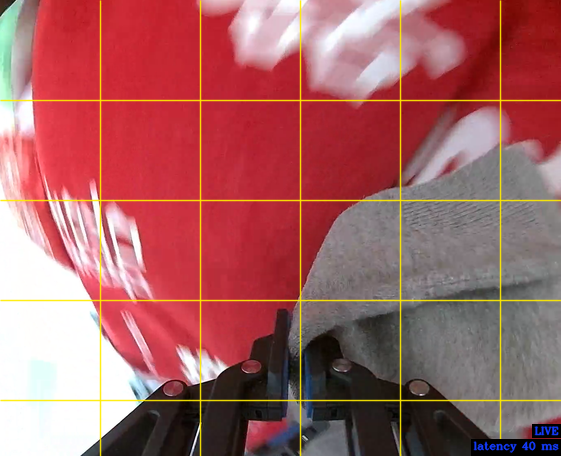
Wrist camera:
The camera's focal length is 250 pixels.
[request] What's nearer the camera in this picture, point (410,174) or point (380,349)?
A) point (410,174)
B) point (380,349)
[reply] B) point (380,349)
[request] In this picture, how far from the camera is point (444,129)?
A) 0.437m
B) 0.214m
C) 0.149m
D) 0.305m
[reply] B) 0.214m
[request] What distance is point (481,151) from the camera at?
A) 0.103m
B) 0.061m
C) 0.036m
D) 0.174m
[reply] D) 0.174m
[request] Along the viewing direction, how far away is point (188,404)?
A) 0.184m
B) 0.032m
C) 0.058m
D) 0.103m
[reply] C) 0.058m
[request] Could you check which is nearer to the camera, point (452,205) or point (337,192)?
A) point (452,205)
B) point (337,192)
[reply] A) point (452,205)
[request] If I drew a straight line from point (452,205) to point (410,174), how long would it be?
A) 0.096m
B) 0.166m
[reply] B) 0.166m
